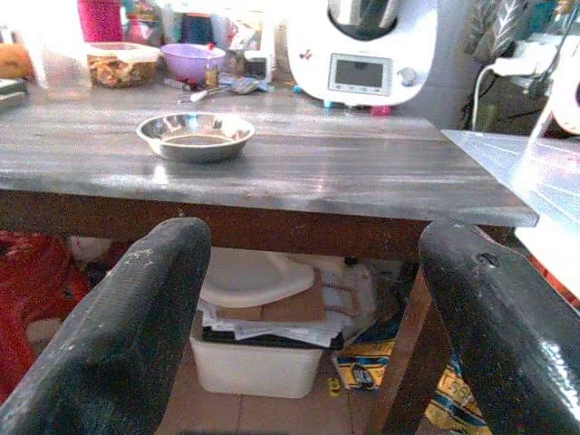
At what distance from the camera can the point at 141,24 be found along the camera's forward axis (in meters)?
0.86

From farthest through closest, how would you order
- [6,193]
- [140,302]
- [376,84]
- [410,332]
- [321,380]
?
[321,380]
[376,84]
[410,332]
[6,193]
[140,302]

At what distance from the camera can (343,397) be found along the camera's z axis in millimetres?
962

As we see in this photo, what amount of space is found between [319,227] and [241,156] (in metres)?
0.13

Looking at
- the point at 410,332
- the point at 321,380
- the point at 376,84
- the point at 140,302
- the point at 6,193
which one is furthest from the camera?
the point at 321,380

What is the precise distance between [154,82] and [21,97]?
0.851ft

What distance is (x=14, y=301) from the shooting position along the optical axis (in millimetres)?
609

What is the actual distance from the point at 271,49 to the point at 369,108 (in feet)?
1.01

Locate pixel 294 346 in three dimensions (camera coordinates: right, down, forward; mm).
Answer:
(4, 296, 835)

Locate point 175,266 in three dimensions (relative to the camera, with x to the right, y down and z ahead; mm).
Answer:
(-24, 10, 74)

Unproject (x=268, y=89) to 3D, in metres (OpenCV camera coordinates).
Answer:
(-0.053, -0.275, 0.800)

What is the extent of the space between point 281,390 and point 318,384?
0.11 meters

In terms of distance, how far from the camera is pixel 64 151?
0.43m

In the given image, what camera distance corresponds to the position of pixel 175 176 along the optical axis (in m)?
0.39

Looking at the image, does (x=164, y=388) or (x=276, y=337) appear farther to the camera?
(x=276, y=337)

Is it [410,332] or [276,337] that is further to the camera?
[276,337]

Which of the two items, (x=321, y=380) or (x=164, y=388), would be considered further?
(x=321, y=380)

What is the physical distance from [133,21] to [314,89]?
1.612ft

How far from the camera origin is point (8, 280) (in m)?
0.61

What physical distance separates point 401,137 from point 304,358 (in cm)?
54.5

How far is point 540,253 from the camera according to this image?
381mm

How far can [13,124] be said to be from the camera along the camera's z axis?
1.629 ft

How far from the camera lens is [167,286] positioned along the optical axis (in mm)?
69
